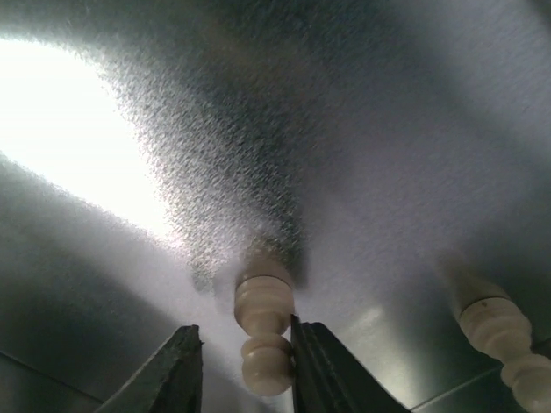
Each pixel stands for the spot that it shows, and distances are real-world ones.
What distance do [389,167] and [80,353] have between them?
0.356 feet

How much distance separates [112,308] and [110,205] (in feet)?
0.115

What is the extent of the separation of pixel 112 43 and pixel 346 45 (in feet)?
0.153

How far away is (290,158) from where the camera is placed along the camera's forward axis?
0.088 m

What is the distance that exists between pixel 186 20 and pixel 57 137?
39 mm

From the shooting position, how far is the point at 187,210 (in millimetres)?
93

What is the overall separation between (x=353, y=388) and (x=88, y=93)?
7.6cm

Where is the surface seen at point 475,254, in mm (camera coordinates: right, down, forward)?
(54, 13, 106)

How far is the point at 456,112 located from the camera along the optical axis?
0.282 ft

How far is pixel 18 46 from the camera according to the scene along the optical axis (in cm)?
7.1

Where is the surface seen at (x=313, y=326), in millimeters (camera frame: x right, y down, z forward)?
(8, 27, 84)

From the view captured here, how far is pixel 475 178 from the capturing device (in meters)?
0.094

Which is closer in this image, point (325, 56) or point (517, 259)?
point (325, 56)

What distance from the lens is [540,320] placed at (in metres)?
0.119

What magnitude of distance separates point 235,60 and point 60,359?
0.356ft

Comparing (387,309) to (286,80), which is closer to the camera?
(286,80)

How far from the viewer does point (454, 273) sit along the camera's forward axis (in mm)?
108

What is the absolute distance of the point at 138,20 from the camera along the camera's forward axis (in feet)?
0.235

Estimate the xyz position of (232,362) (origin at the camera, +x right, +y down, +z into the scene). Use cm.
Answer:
(-1.4, 5.1, 12.1)

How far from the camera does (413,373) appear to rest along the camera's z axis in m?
0.129

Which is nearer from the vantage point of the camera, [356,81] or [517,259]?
[356,81]
